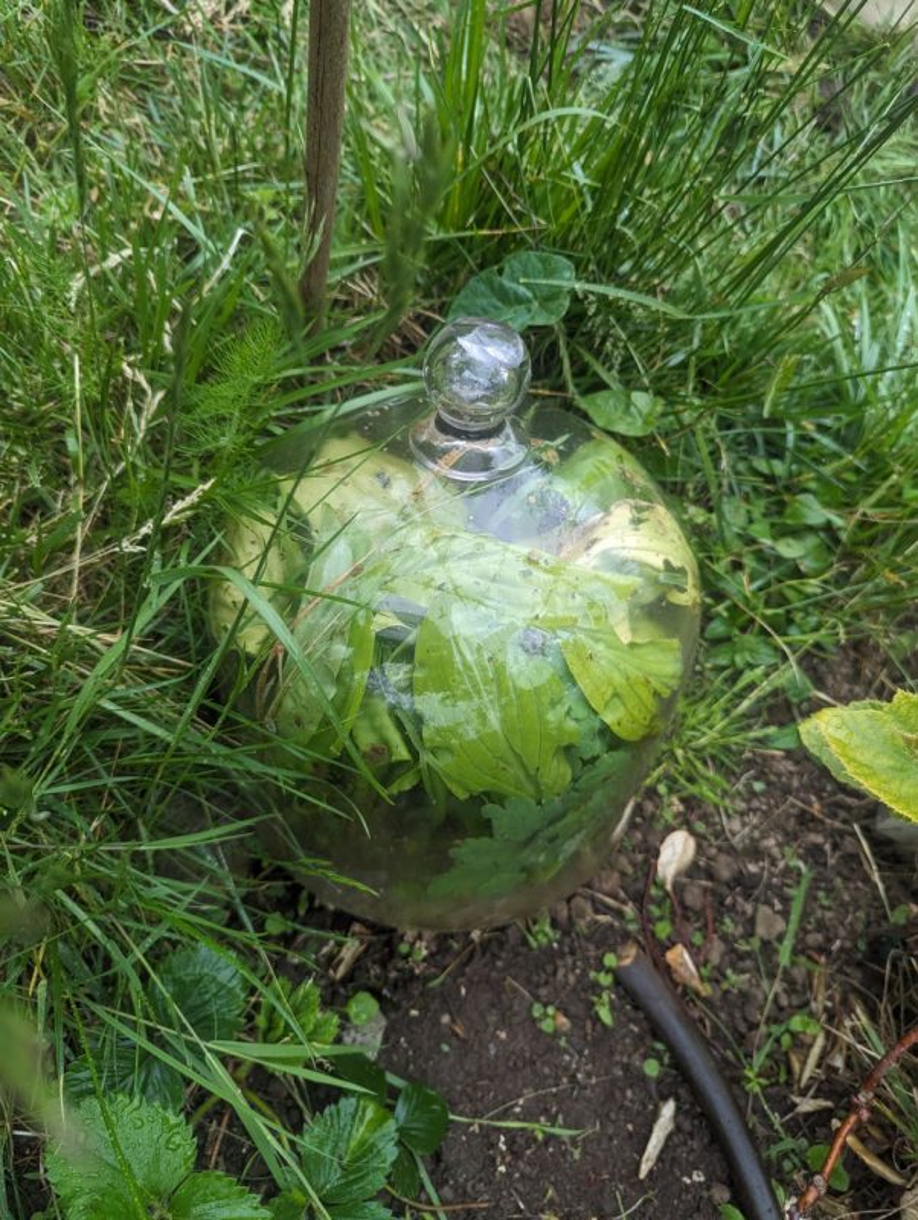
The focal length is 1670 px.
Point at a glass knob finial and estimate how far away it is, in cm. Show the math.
Location: (476, 374)
Edge pixels: (467, 433), (485, 319)
Size in the image = sqrt((485 - 467)^2 + (433 - 319)^2) = 115 px
True size ≈ 5.8 cm
Distance from the camera = focal length * true size / size in the image = 1670 * 5.8 / 115 = 84.2 cm
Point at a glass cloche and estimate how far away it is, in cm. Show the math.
Location: (458, 644)
Edge pixels: (435, 927), (481, 319)
Size in the image = sqrt((481 - 435)^2 + (927 - 319)^2) = 610 px
True size ≈ 31.6 cm
Distance from the camera = focal length * true size / size in the image = 1670 * 31.6 / 610 = 86.5 cm
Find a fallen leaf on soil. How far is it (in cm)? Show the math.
Location: (658, 1138)
Edge pixels: (641, 1181), (673, 1098)
Size in the image = sqrt((673 - 641)^2 + (1181 - 1098)^2) = 89 px
True size ≈ 5.2 cm
Distance from the camera = focal length * true size / size in the image = 1670 * 5.2 / 89 = 97.6 cm
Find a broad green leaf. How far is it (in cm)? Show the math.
Location: (534, 834)
Edge pixels: (433, 895), (630, 763)
Size in the image = sqrt((630 - 433)^2 + (895 - 763)^2) = 237 px
True size ≈ 12.9 cm
Distance from the camera = focal length * true size / size in the image = 1670 * 12.9 / 237 = 90.9 cm
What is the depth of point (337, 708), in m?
0.84
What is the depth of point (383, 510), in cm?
86.3
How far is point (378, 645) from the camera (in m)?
0.84
